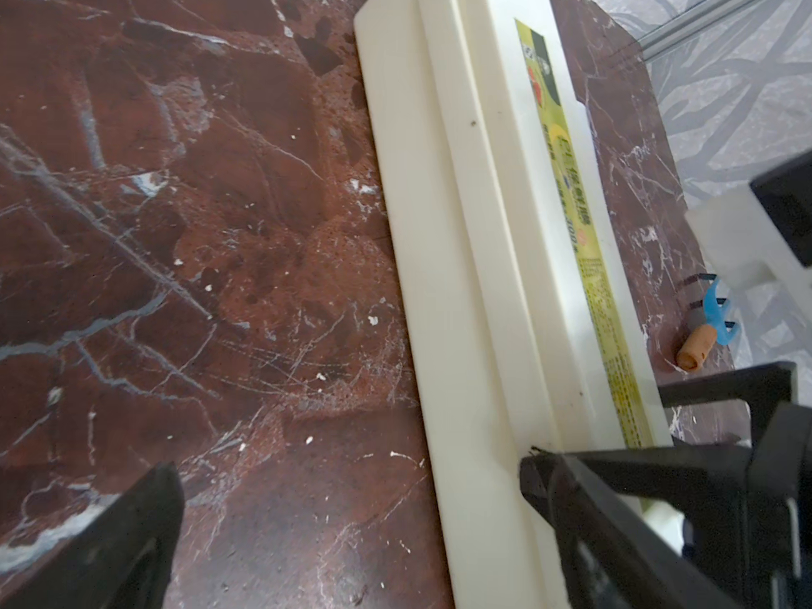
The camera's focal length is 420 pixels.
<question>which way to nudge the arm for the yellow-green label, left or right
Return JSON.</question>
<answer>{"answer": "right"}</answer>
<question>How much approach distance remains between the fingertips and the yellow-green label in meters? Return JSON.</question>
<answer>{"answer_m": 0.100}</answer>
